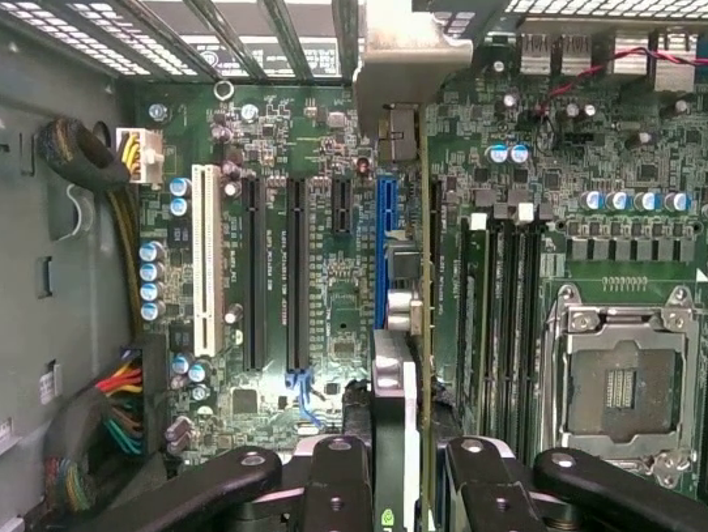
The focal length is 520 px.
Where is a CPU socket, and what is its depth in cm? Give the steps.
Pixel: (621, 383)
Endpoints: (544, 382), (694, 384)
Apparent size = sqrt((694 - 544)**2 + (384 - 382)**2) = 150 px
True size ~ 7.5 cm
Depth = focal length * true size / apparent size = 520 * 7.5 / 150 = 26.0 cm
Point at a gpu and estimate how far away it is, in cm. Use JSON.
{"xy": [400, 383], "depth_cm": 13.3}
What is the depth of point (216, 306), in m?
0.235
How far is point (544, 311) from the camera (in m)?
0.246
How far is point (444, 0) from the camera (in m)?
0.135
